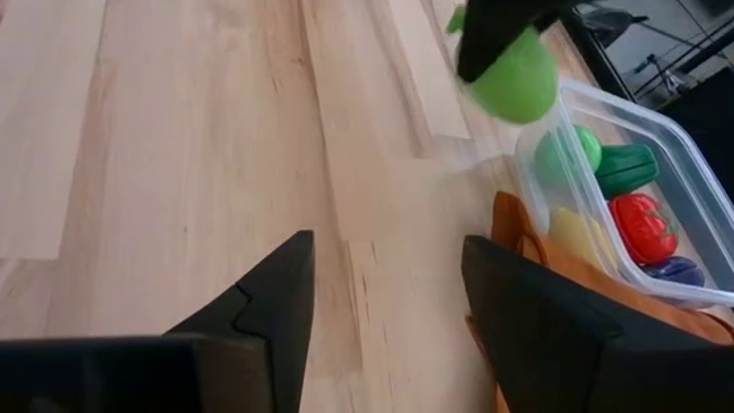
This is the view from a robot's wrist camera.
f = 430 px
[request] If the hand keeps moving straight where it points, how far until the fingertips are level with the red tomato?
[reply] 188 mm
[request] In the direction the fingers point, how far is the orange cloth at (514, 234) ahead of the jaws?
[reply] 155 mm
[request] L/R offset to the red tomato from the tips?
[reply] right 213 mm
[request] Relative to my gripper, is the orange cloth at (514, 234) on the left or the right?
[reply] right
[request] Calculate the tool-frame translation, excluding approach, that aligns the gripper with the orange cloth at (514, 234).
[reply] right 100 mm / down 76 mm
